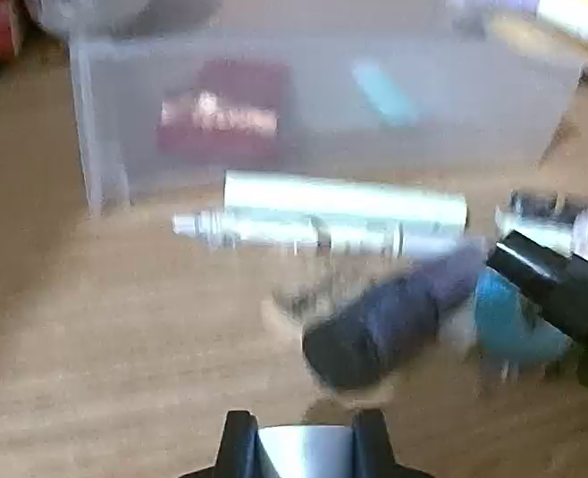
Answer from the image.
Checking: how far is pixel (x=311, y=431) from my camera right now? about 10.7cm
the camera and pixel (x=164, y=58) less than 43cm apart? yes
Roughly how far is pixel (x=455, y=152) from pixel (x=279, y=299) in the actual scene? about 13.8cm
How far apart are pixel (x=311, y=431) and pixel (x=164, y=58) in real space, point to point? about 14.5cm
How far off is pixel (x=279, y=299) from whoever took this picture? about 20.3cm
